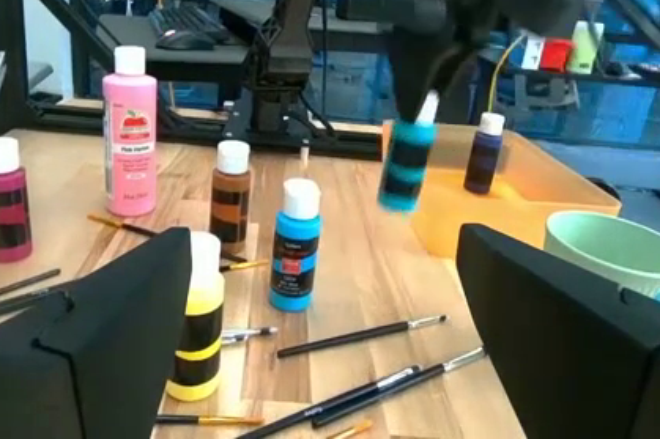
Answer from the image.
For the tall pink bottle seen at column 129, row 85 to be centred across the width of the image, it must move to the right.
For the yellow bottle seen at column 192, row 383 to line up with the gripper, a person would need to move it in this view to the right.
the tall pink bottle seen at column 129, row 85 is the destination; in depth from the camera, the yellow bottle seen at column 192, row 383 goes farther
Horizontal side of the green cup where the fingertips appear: left
